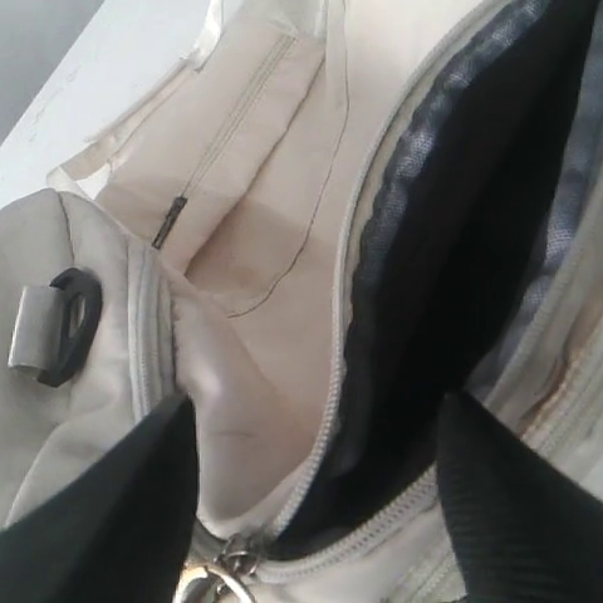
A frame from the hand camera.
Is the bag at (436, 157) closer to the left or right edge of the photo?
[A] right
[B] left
A
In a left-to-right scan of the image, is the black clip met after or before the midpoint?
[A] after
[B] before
B
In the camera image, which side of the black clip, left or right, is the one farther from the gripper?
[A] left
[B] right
A
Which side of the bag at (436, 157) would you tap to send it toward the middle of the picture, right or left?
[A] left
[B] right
B
